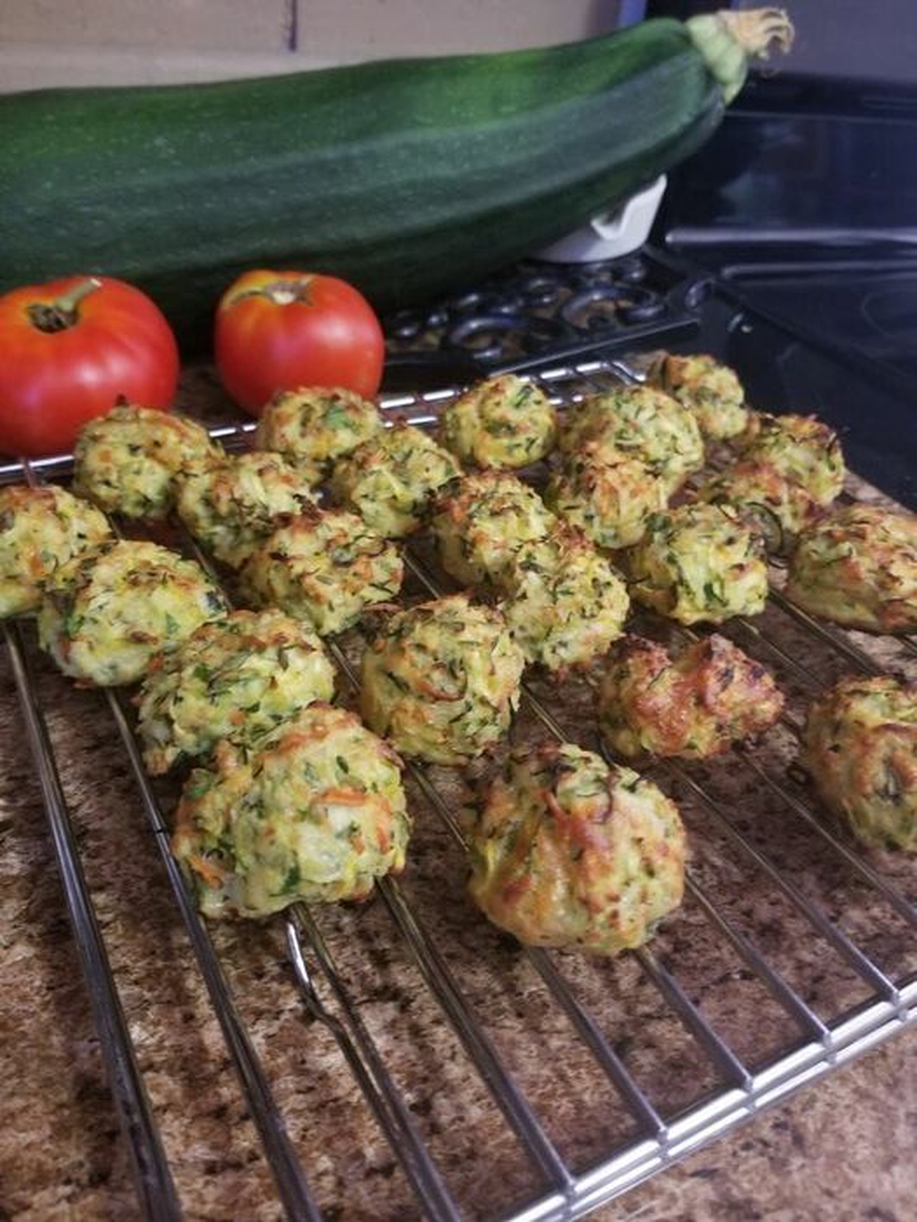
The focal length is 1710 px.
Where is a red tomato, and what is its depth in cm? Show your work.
Pixel: (295, 337)
Edges: (215, 335), (384, 340)
Size in pixels = sqrt((384 - 215)^2 + (340 - 335)^2) = 169 px
True size ≈ 7.3 cm
Depth = focal length * true size / size in pixels = 1710 * 7.3 / 169 = 73.9 cm
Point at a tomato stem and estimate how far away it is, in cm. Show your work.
Pixel: (279, 291)
Edges: (232, 298), (309, 286)
Size in pixels = sqrt((309 - 232)^2 + (298 - 286)^2) = 78 px
True size ≈ 3.4 cm
Depth = focal length * true size / size in pixels = 1710 * 3.4 / 78 = 74.5 cm
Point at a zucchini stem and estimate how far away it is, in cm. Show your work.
Pixel: (738, 42)
Edges: (703, 56), (790, 21)
Size in pixels = sqrt((790 - 703)^2 + (56 - 21)^2) = 94 px
True size ≈ 4.7 cm
Depth = focal length * true size / size in pixels = 1710 * 4.7 / 94 = 85.5 cm
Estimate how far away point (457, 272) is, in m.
0.84
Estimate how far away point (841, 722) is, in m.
0.55
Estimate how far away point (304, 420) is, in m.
0.66
